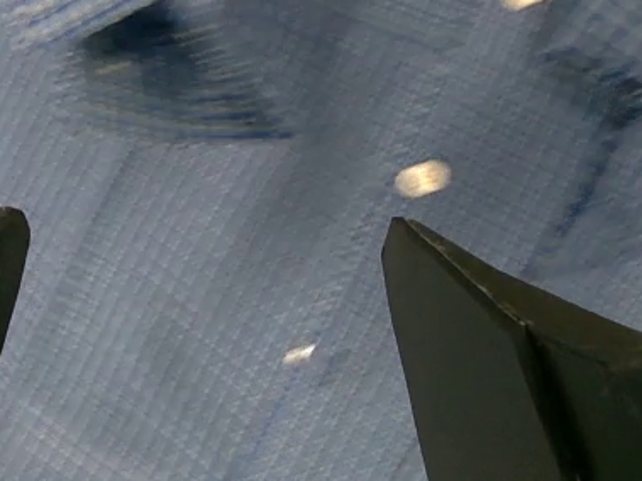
<question>Looking at the image, is the white button at <419, 182> situated on the gripper's left or right?
A. left
B. right</question>
<answer>B. right</answer>
<question>tool tip to the cloth at <200, 381>, distance please
A. 0.285 metres
B. 0.094 metres
C. 0.164 metres</question>
<answer>C. 0.164 metres</answer>
<question>How far in front of the end effector tip, along its axis, is the white button at <419, 182>?
A. 0.082 metres
B. 0.490 metres
C. 0.270 metres
D. 0.148 metres</question>
<answer>A. 0.082 metres</answer>
